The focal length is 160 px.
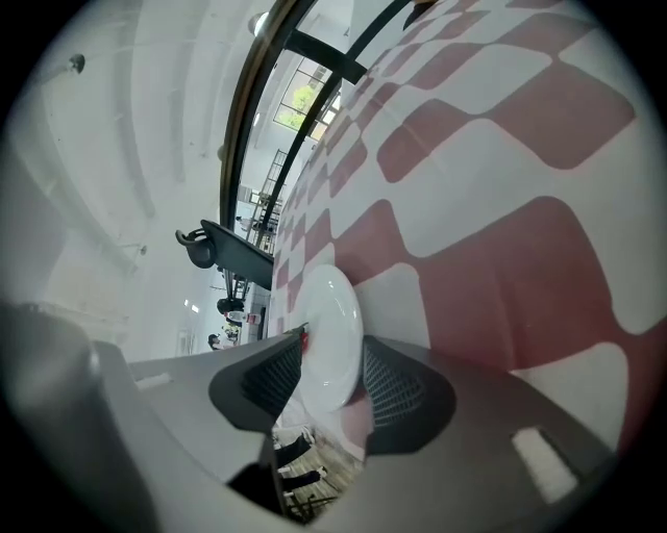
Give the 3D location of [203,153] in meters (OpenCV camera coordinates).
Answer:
(-4.128, -3.476, 3.506)

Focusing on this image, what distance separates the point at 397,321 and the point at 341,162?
0.826 ft

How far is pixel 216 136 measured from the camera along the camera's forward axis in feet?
11.890

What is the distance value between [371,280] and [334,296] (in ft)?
0.130

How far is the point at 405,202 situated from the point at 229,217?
2.979 feet

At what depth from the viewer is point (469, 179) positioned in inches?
2.82

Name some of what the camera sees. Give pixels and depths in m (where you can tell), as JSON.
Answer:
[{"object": "plate", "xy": [330, 323], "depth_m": 0.153}, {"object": "cloth", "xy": [499, 208]}]

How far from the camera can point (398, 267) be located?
10.9 centimetres

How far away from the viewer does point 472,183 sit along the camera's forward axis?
0.229 feet

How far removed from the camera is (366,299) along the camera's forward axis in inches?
5.19

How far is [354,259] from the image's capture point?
0.156 meters

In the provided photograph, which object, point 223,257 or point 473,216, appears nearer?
point 473,216

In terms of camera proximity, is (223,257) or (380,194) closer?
(380,194)

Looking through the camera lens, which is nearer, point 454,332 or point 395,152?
point 454,332

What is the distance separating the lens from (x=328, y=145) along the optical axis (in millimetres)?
324

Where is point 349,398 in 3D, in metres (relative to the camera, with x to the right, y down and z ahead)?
(0.013, 0.118, 0.113)

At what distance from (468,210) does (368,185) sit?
0.112 m

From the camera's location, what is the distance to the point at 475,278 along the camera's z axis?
0.211 feet
